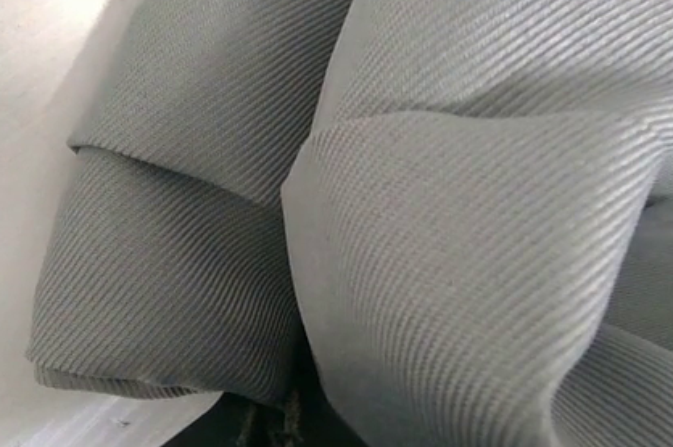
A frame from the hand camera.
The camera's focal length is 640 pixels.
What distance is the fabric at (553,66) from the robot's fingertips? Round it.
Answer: approx. 9 centimeters
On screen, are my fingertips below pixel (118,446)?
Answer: no
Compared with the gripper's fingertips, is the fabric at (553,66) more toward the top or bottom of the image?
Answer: top
